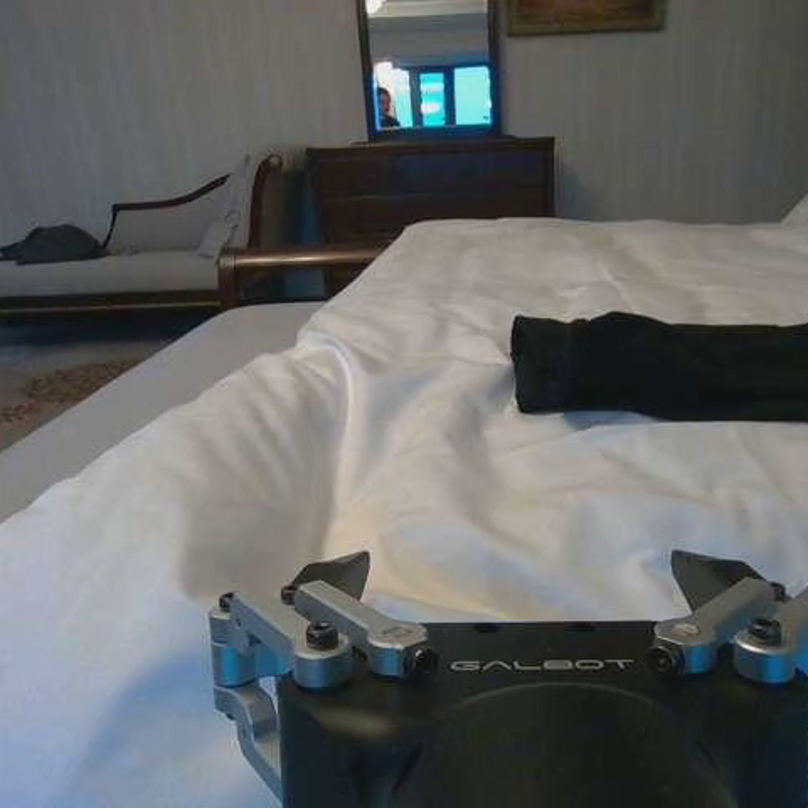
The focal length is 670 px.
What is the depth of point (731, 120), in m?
3.48
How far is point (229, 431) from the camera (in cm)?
40.9
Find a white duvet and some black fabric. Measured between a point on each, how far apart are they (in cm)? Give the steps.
White duvet: at (379, 438), depth ≈ 47.6 cm
Black fabric: at (66, 243), depth ≈ 333.2 cm
Gap across the image ≈ 222.8 cm
Depth gap = 333.2 - 47.6 = 285.6 cm
Total distance = sqrt(gap across the image^2 + depth gap^2) = sqrt(222.8^2 + 285.6^2) = 362.2 cm
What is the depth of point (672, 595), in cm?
29.6
